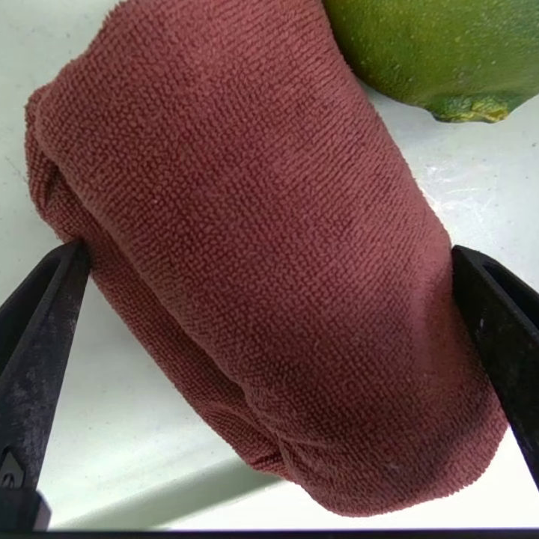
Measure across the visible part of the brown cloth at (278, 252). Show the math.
Actual size ≈ 7.8 cm
Edge pixels: (133, 332), (412, 179)
Size in the image = √((412 − 133)² + (332 − 179)²) = 318 px
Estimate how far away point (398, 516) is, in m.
0.180
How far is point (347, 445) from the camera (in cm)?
9.9
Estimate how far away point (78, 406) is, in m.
0.166
